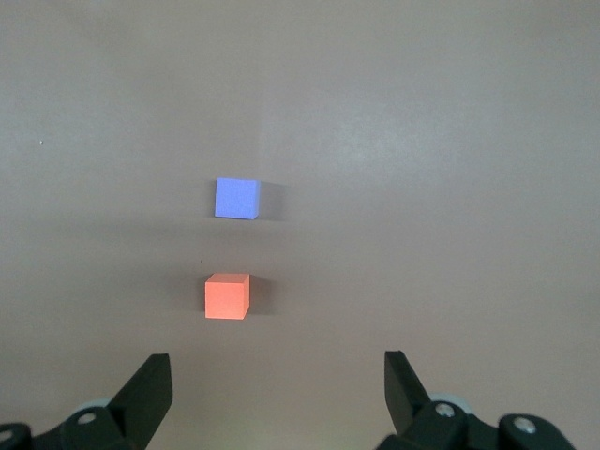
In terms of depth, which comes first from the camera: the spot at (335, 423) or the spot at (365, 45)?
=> the spot at (365, 45)
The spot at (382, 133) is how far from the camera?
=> 0.598 m
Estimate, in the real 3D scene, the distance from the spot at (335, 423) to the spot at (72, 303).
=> 0.529 m
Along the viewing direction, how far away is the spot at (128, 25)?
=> 0.582 m
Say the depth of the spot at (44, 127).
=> 0.607 m
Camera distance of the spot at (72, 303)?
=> 0.650 m
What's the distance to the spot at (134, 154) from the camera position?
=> 0.611 m
